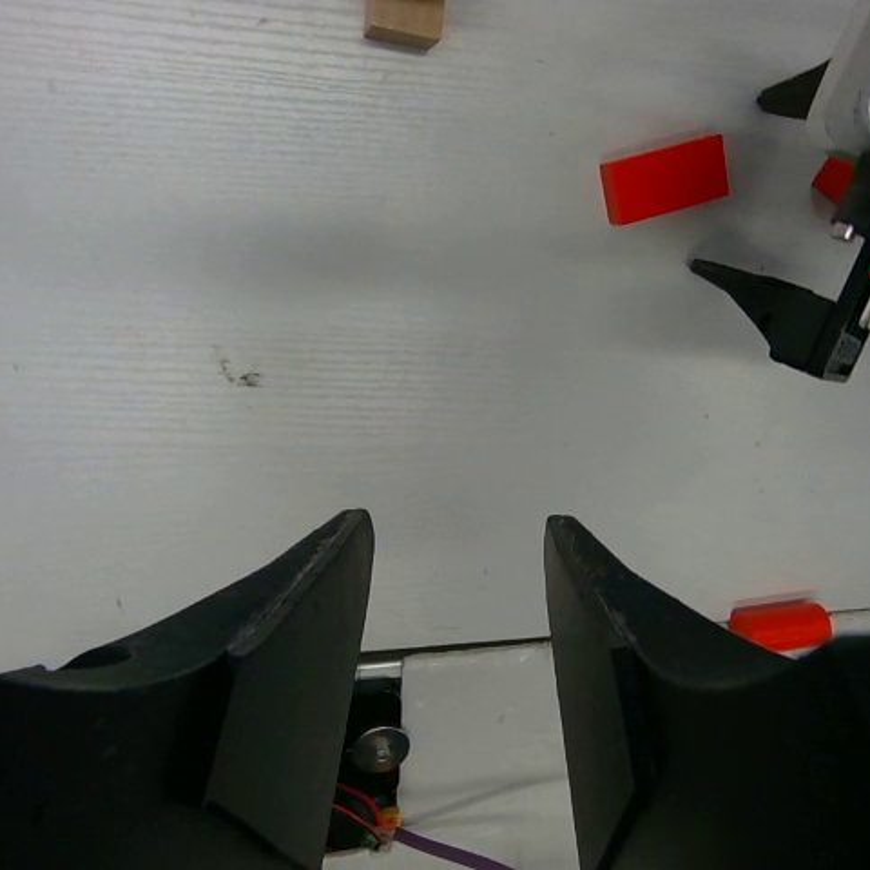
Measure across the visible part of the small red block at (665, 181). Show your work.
Real span ≈ 2.4 cm
Edges: (658, 151), (673, 209)
Span in pixels = sqrt((673 - 658)^2 + (209 - 151)^2) = 60 px
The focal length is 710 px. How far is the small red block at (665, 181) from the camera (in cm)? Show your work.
Depth = focal length * real span / span in pixels = 710 * 2.4 / 60 = 28.4 cm
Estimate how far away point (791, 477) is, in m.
0.37
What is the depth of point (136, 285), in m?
0.27
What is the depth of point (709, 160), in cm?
29.6
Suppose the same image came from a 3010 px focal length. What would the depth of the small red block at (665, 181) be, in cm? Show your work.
Depth = focal length * real span / span in pixels = 3010 * 2.4 / 60 = 120.4 cm
